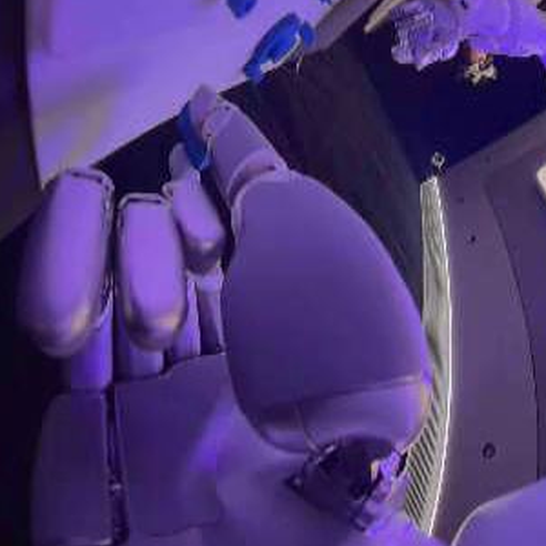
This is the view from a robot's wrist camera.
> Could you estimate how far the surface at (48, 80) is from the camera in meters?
0.05 m
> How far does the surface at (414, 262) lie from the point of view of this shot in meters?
1.76 m
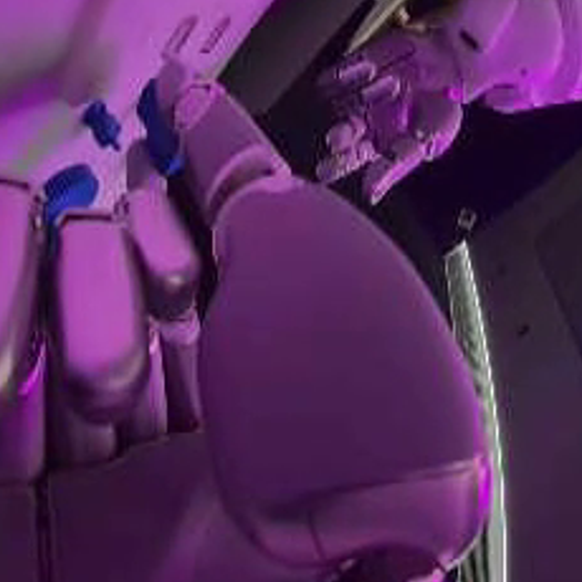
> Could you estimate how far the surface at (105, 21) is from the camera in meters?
0.08 m
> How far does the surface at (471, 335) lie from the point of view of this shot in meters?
2.18 m
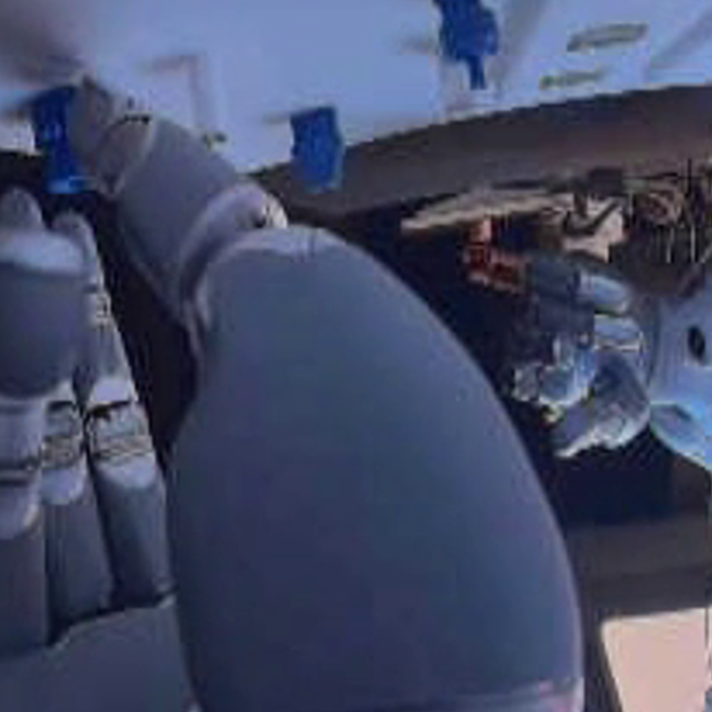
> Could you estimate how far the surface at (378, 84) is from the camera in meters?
0.16 m
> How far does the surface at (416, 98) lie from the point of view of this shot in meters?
0.18 m
